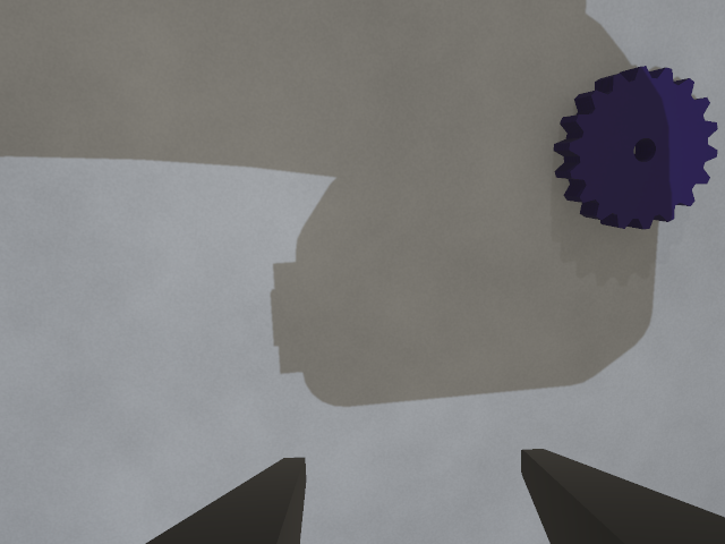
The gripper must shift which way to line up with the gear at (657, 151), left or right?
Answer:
Right, judging by the image.
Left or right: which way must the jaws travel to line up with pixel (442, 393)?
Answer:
I'm going with right.
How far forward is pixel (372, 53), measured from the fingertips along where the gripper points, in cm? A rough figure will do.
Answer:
About 5 centimeters along the axis.
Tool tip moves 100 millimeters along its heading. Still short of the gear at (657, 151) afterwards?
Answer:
no
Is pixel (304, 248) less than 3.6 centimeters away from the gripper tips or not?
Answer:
no
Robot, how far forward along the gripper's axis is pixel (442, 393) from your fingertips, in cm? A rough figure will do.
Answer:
Roughly 5 centimeters ahead of the tips.
